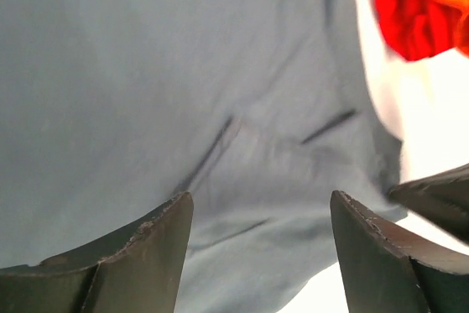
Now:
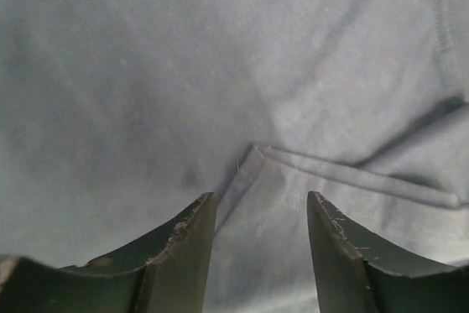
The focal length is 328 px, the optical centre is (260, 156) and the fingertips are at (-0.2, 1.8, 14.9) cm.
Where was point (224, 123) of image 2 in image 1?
[215, 109]
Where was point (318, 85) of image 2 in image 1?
[274, 95]
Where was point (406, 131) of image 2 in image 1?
[323, 127]
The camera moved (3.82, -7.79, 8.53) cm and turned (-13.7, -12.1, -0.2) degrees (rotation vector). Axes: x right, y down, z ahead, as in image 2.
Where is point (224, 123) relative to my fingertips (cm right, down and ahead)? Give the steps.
Same point in image 1: (215, 109)
Lens distortion: small
Corrected for the turn = (215, 109) rotated by (13.7, 12.1, 0.2) degrees = (285, 25)
Parallax in y = 25 − 123 = -98 px
Pixels from centre = 25 − 156 = -131 px
Depth = (focal length × move down − pixels from centre × move ahead) ÷ parallax = (328 × (-7.79) − (-131) × 8.53) ÷ (-98) = (-2555.12 − (-1117.43)) ÷ (-98) = -1437.69 ÷ (-98) = 14.7 cm
Right of the camera = (x − centre x) × depth ÷ focal length = (224 − 260) × 14.7 ÷ 328 = -1.6 cm
Down from the camera = (y − centre y) × depth ÷ focal length = (123 − 156) × 14.7 ÷ 328 = -1.5 cm
Offset = (right, down, depth) − fingertips = (-1.6, -1.5, 14.7) − (-0.2, 1.8, 14.9) = (-1.4, -3.3, -0.2) cm
Between the fingers? no
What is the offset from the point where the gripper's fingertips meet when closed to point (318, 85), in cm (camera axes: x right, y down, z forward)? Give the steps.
Same point in image 1: (274, 95)
Lens distortion: small
Corrected for the turn = (274, 95) rotated by (13.7, 12.1, 0.2) degrees = (350, 5)
Parallax in y = 5 − 85 = -80 px
Pixels from centre = 5 − 156 = -151 px
Depth = (focal length × move down − pixels from centre × move ahead) ÷ parallax = (328 × (-7.79) − (-151) × 8.53) ÷ (-80) = (-2555.12 − (-1288.03)) ÷ (-80) = -1267.09 ÷ (-80) = 15.8 cm
Right of the camera = (x − centre x) × depth ÷ focal length = (318 − 260) × 15.8 ÷ 328 = 2.8 cm
Down from the camera = (y − centre y) × depth ÷ focal length = (85 − 156) × 15.8 ÷ 328 = -3.4 cm
Offset = (right, down, depth) − fingertips = (2.8, -3.4, 15.8) − (-0.2, 1.8, 14.9) = (3.0, -5.2, 0.9) cm
Between the fingers? no
